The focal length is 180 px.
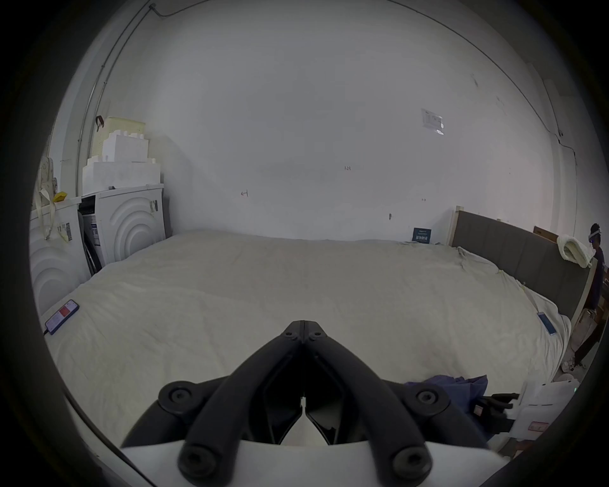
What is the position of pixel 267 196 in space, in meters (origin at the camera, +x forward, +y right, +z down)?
(1.091, -0.236, -0.302)

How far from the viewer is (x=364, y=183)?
1.075 metres

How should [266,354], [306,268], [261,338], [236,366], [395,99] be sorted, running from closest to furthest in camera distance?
1. [266,354]
2. [236,366]
3. [261,338]
4. [306,268]
5. [395,99]

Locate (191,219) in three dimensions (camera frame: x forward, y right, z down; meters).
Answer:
(1.124, -0.821, -0.179)

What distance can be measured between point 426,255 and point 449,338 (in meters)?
0.693

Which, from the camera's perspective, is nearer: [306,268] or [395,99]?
[306,268]

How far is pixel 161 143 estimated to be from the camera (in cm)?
93.5

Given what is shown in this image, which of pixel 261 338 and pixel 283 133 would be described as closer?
pixel 261 338

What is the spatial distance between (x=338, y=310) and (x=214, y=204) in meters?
1.055

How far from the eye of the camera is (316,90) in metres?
0.875

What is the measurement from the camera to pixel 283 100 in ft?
2.940

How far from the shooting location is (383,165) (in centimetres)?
104.1

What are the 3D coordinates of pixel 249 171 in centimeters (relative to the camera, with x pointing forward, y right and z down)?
(104.2, -34.8, -45.6)

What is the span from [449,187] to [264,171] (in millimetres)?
1392

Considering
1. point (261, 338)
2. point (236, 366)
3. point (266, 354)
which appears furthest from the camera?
point (261, 338)

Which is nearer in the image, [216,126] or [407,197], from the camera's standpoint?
[216,126]

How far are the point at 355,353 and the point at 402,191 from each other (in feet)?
3.694

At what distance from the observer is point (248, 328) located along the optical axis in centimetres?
36.2

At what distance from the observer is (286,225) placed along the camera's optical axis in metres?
1.148

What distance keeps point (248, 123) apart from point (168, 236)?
1024 mm

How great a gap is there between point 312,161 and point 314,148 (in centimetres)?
8.1

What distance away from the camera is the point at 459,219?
40.68 inches

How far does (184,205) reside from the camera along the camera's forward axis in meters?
1.092
